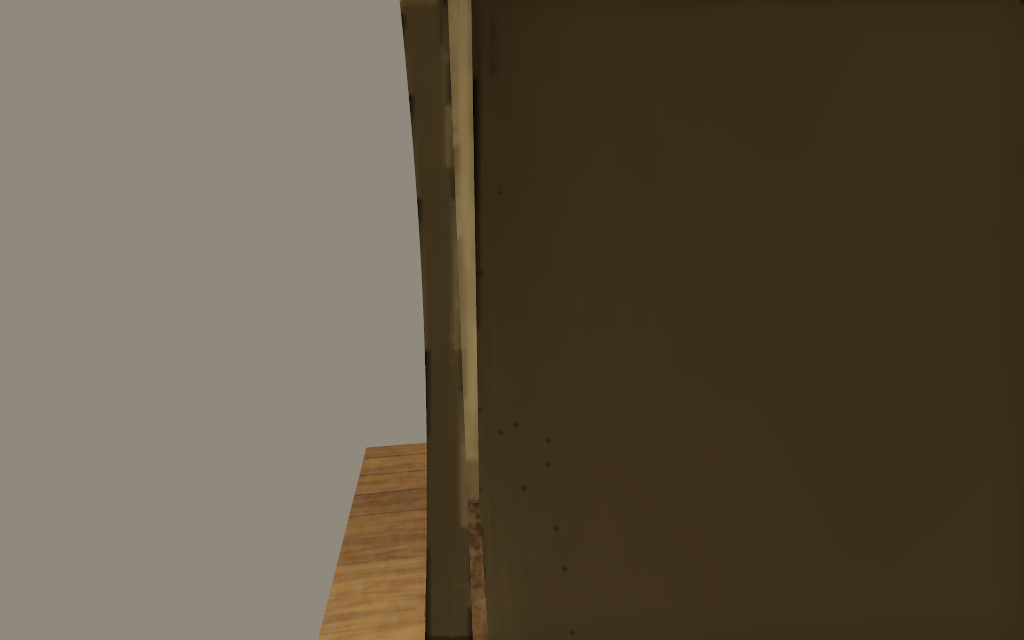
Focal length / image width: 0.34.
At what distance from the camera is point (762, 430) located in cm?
7.4

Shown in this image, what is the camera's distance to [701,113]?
0.089 meters

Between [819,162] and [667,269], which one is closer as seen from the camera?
[819,162]

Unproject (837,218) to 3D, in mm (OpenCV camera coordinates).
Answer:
(50, -16, 58)

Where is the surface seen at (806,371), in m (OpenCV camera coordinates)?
(0.050, 0.009, 0.064)

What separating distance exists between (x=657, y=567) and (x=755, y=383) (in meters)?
0.078

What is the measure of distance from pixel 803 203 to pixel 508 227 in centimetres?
38.1

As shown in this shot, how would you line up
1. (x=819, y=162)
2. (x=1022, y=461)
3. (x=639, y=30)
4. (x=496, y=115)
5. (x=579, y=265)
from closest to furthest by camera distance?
(x=1022, y=461)
(x=819, y=162)
(x=639, y=30)
(x=579, y=265)
(x=496, y=115)

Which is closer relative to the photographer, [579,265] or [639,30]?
[639,30]

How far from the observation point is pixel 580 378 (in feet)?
0.617

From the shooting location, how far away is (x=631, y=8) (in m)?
0.121

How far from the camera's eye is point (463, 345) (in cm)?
147.7

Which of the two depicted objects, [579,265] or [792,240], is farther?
[579,265]

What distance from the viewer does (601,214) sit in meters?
0.152

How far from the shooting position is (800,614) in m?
0.067

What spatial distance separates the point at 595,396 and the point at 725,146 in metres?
0.113

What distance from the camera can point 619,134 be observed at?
0.436ft

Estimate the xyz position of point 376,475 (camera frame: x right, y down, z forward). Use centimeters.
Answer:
(-75.4, 86.5, 209.1)

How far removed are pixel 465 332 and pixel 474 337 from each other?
42 millimetres

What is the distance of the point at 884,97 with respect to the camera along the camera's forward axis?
0.167 feet

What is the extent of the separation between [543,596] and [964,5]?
37.3cm

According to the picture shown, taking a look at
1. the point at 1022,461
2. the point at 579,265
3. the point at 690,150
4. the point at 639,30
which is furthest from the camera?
the point at 579,265

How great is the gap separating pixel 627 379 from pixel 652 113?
0.085m
